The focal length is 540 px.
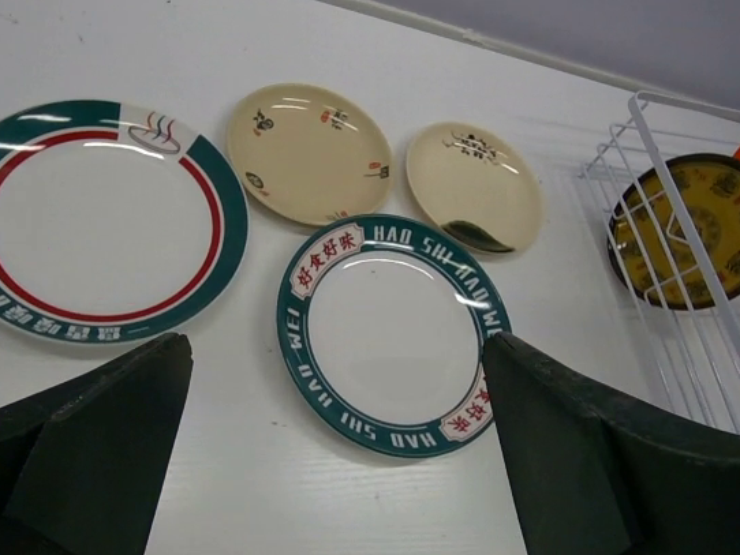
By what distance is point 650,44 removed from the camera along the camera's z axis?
0.71 meters

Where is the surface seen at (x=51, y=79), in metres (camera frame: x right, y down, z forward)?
(-0.250, -0.155, 0.410)

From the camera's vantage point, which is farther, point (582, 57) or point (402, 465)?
point (582, 57)

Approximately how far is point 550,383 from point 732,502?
0.161 ft

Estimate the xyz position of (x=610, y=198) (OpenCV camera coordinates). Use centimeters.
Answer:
(27.4, -9.0, 61.2)

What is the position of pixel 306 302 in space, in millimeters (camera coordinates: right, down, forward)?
(-48, 19, 403)

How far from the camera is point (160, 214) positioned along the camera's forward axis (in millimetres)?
390

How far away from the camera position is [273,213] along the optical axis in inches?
17.11

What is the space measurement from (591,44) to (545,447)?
0.73 metres

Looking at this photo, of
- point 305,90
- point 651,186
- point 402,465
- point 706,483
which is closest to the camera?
point 706,483

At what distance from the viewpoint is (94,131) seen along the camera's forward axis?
394 millimetres

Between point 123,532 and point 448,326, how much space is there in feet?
1.19

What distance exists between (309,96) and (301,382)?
272 mm

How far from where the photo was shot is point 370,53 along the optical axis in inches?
22.29

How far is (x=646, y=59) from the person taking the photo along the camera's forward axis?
0.73 metres

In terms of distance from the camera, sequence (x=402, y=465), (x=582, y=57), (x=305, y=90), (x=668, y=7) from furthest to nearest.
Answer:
(x=582, y=57) > (x=668, y=7) > (x=305, y=90) > (x=402, y=465)

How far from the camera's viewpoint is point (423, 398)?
40.9cm

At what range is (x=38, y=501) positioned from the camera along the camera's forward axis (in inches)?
3.07

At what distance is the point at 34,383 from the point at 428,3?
567 mm

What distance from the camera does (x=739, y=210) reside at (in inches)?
18.92

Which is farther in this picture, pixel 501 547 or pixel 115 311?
pixel 501 547

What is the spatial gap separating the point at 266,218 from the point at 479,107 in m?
0.30

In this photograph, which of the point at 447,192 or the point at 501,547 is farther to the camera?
the point at 447,192
